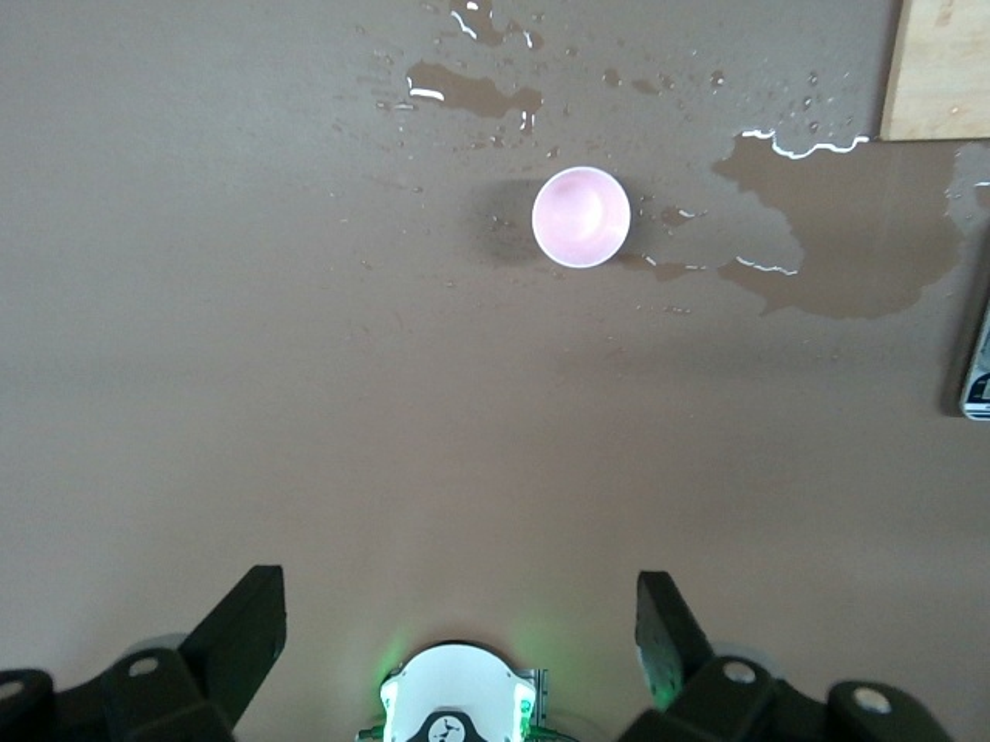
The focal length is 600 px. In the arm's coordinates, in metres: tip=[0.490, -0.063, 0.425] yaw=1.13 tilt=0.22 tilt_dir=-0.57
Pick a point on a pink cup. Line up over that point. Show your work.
Pink cup: pixel (582, 215)
Spot straight below the gripper: (500, 307)
Gap right in the image ≈ 0.072 m
Gap up in the image ≈ 0.087 m
Image right, in the arm's axes = (cos(yaw), sin(yaw)) = (cos(1.13), sin(1.13)) = (0.427, 0.904)
Image up, in the arm's axes = (-sin(yaw), cos(yaw)) = (-0.904, 0.427)
Move = gap right * image right + gap up * image up = 0.072 * (0.427, 0.904) + 0.087 * (-0.904, 0.427) = (-0.048, 0.102) m
New position = tip + move = (0.490, -0.063) + (-0.048, 0.102) = (0.442, 0.039) m
Distance to move = sqrt((-0.048)^2 + 0.102^2) = 0.113 m
Lined up before moving (within 0.02 m)? 0.113 >= 0.02, so no
